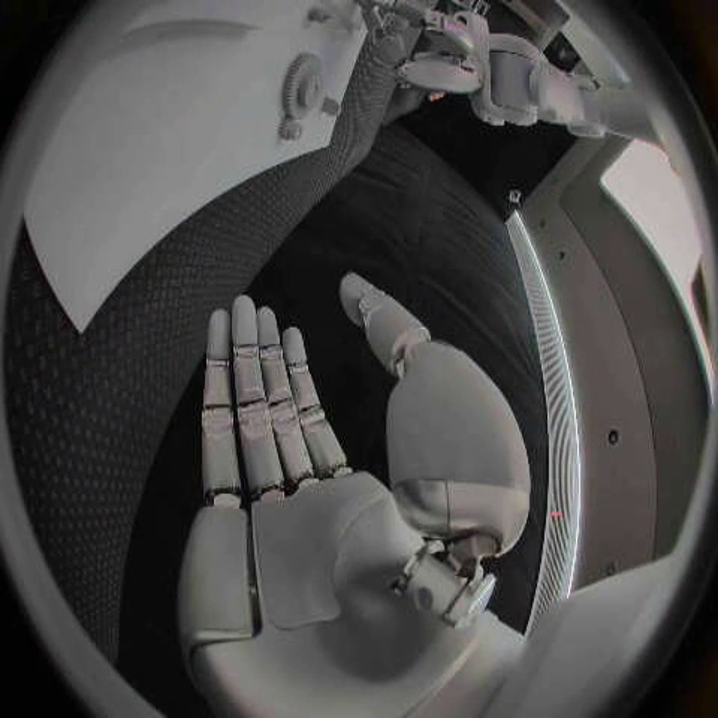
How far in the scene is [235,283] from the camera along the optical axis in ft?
0.79

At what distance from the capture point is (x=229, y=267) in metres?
0.21

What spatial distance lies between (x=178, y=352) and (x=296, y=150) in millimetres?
245

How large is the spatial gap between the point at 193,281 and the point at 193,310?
29 millimetres

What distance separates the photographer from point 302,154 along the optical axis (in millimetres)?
231

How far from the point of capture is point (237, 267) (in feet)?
0.74

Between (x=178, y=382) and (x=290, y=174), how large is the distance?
26.5cm

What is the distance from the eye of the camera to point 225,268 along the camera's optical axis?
0.660ft

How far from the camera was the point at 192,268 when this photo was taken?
0.473ft

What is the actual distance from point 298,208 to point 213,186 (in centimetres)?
23.7

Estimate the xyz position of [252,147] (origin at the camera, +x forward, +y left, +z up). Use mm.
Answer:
(134, 94, 158)

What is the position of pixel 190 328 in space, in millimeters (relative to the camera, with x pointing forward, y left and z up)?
(177, 177, 27)

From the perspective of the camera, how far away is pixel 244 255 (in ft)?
0.76

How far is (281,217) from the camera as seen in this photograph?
284mm

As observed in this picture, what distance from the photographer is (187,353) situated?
0.613ft

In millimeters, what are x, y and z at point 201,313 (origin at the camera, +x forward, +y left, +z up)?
(187, 171, 41)

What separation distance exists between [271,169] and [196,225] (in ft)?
0.37
